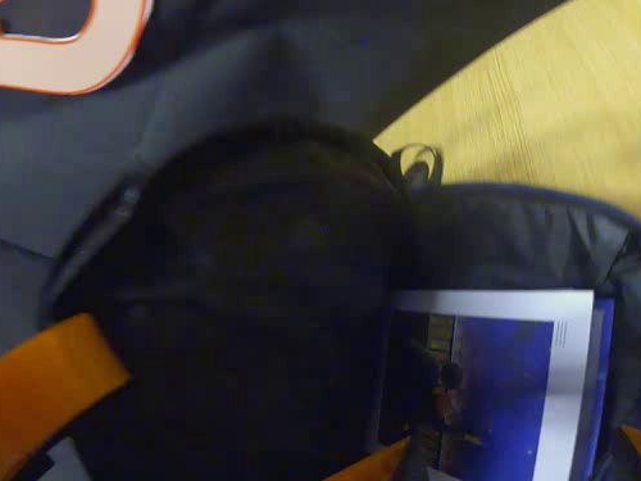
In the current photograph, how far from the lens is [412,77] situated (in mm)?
477

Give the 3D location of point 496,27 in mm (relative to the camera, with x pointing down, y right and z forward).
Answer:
(-283, 171, 383)

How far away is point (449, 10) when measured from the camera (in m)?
0.363

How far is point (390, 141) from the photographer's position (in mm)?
552

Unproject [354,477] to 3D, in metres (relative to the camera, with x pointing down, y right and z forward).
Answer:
(0.086, 0.003, 0.115)

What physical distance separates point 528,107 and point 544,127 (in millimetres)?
40

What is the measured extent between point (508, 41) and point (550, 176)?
228 mm

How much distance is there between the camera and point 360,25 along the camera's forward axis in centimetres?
38.8

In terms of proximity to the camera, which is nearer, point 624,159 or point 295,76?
point 624,159

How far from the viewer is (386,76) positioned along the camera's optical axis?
0.474 meters

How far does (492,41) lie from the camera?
0.405 meters

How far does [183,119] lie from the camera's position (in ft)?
1.661

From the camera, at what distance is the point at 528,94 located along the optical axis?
0.345m

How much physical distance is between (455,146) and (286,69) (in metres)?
0.229

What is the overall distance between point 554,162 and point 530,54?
0.548ft

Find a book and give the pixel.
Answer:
(507,396)

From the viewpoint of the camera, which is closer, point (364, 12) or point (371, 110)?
point (364, 12)

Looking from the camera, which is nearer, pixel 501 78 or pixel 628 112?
pixel 628 112
